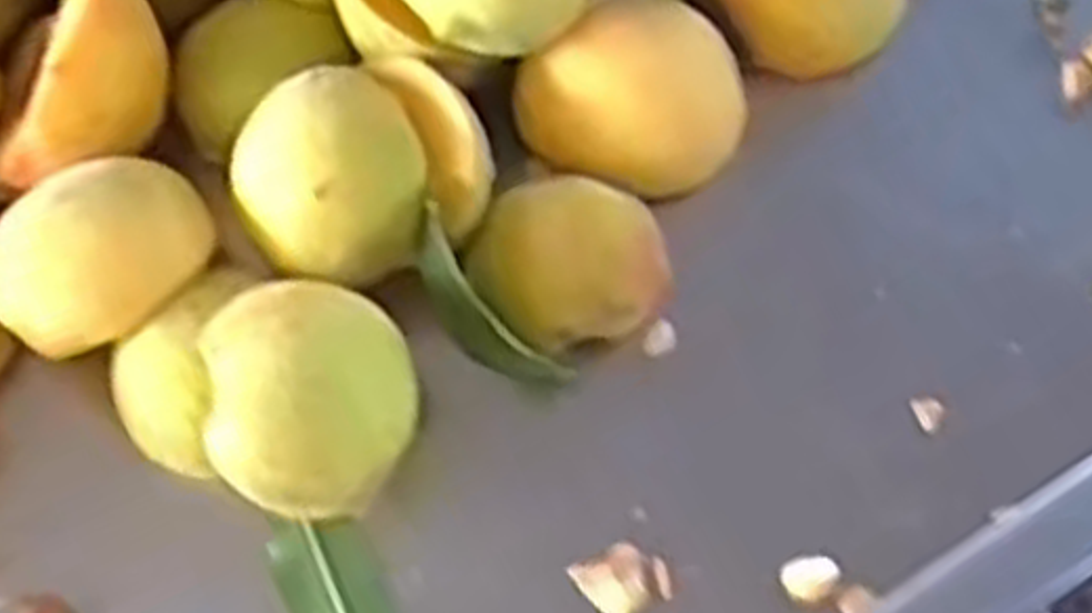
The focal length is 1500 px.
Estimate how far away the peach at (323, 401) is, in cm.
39.5
